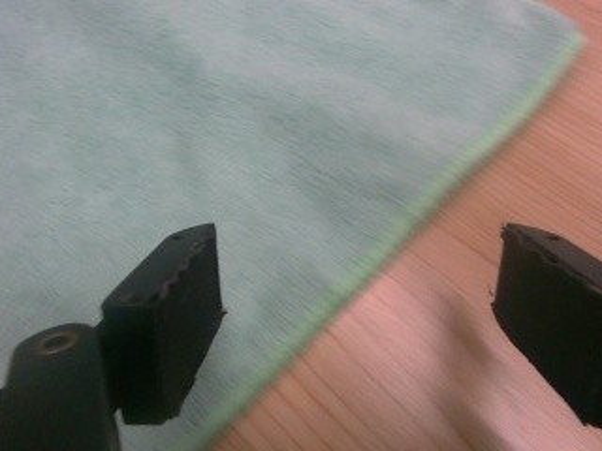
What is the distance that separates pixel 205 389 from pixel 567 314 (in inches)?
3.57

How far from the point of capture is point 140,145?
15.6 centimetres

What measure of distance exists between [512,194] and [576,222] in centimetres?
2.2

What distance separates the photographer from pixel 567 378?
7.2cm

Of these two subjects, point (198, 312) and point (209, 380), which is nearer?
point (198, 312)

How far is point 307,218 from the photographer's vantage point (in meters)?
0.136

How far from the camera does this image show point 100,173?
151 millimetres

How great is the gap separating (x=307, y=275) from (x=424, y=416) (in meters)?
0.051

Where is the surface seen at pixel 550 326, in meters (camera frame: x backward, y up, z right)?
(-0.076, -0.019, 0.048)

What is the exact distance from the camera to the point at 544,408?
10.5 centimetres

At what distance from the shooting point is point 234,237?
135 millimetres

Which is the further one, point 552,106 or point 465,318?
point 552,106

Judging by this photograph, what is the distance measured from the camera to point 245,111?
159 mm

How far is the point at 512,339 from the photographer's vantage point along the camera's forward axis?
8.9 cm

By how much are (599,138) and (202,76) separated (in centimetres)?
15.4

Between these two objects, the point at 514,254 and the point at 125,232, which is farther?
the point at 125,232

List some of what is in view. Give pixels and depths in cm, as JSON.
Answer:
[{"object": "cloth", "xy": [160, 121], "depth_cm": 16.0}]

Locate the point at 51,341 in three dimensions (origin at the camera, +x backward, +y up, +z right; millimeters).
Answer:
(-64, -18, -38)
